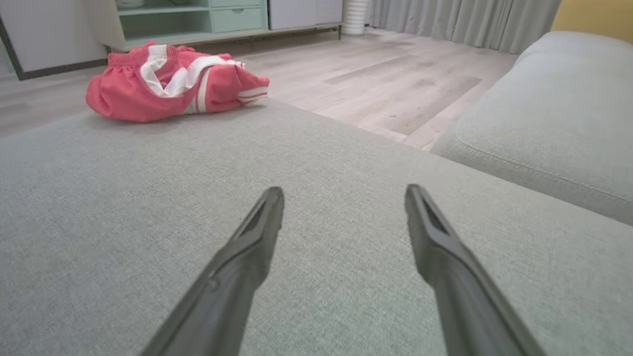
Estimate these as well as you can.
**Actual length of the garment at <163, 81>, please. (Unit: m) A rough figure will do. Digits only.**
0.20

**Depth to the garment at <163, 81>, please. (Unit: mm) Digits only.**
378

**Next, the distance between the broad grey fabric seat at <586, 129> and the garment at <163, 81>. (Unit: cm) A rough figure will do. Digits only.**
65

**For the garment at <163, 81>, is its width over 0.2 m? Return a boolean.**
false

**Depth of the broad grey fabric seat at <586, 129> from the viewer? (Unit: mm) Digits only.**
489

